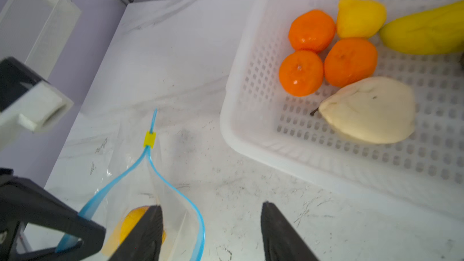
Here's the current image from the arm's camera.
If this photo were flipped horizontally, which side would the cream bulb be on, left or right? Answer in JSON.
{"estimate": "left"}

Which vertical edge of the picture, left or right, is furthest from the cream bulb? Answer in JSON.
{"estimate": "left"}

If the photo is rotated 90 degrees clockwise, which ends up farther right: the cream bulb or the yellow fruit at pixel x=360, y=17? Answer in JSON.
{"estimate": "the yellow fruit"}

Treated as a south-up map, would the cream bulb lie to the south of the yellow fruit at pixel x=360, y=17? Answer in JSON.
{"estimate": "no"}

